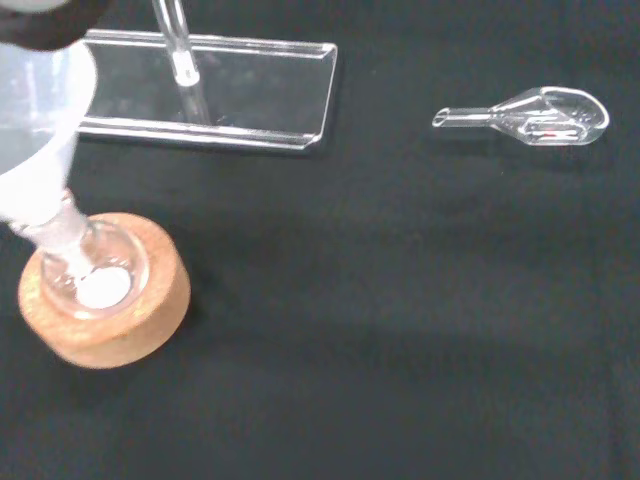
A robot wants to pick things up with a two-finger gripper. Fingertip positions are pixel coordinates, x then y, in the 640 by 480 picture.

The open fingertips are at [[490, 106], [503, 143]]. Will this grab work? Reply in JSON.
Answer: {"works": true}

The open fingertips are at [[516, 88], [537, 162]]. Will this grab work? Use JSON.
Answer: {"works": true}

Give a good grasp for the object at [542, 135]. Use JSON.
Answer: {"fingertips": [[521, 90], [549, 160]]}

